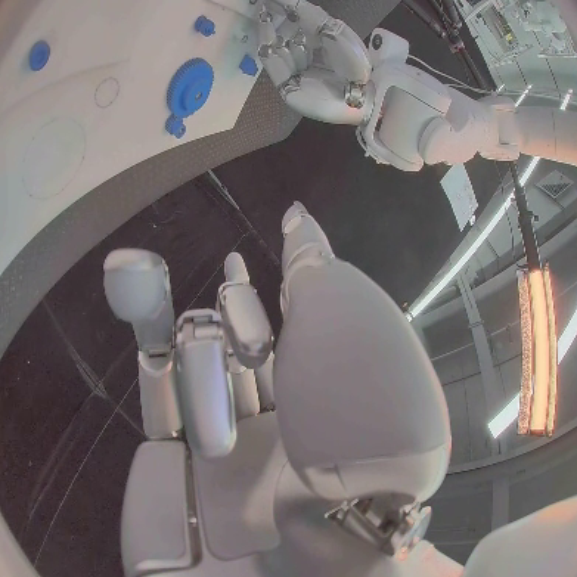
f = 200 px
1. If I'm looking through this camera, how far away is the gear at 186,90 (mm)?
157 mm
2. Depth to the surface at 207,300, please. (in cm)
78.2 cm
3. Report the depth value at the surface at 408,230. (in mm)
972 mm
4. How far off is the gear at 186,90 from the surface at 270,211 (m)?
0.873 m
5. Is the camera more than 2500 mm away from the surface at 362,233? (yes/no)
No
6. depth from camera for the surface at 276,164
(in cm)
93.5 cm
